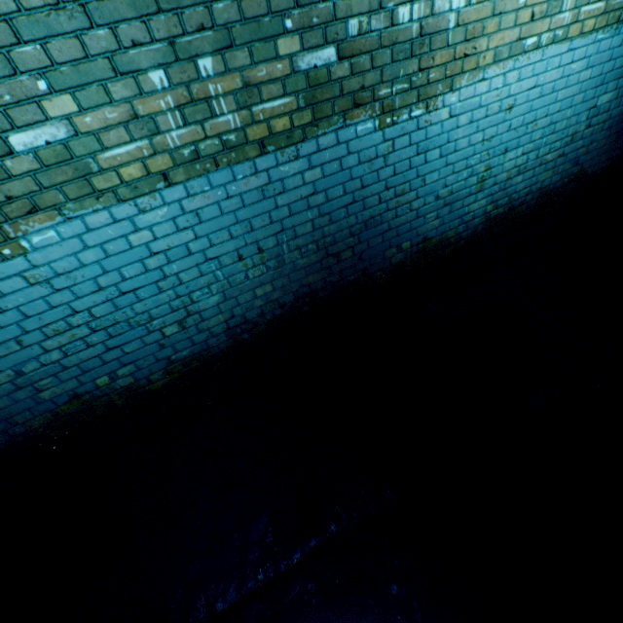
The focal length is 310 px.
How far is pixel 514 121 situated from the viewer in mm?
2795

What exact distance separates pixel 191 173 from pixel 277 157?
58cm

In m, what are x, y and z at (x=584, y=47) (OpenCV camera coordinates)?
(2.36, -2.28, 2.69)

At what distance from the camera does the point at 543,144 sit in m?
3.10

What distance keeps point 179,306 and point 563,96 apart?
3895 mm

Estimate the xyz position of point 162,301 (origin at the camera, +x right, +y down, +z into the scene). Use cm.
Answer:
(-111, -8, 231)

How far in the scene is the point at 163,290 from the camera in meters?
2.27

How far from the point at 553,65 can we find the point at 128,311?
4006mm

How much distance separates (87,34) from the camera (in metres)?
1.45

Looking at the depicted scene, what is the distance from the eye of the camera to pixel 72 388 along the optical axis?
238 cm

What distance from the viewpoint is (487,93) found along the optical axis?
8.32 ft

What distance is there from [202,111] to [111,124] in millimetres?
489

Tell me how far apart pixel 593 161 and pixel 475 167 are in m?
1.85

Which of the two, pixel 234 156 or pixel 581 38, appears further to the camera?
pixel 581 38

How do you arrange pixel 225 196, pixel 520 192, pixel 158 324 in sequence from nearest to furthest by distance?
pixel 225 196, pixel 158 324, pixel 520 192

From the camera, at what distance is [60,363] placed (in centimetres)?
224

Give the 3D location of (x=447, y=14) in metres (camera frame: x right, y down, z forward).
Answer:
(0.91, -1.98, 2.08)

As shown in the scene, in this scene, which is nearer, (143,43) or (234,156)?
(143,43)

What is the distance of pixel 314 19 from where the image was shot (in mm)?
1786

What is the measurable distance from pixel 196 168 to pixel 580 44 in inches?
134

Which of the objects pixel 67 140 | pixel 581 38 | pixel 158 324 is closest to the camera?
pixel 67 140

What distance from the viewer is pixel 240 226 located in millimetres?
2266

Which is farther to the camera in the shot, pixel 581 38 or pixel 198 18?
pixel 581 38
